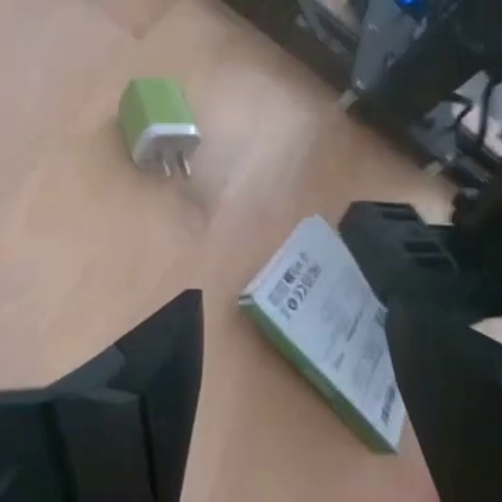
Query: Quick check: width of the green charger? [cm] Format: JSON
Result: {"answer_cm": 4.2}
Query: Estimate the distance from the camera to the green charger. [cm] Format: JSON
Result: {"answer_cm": 22.9}
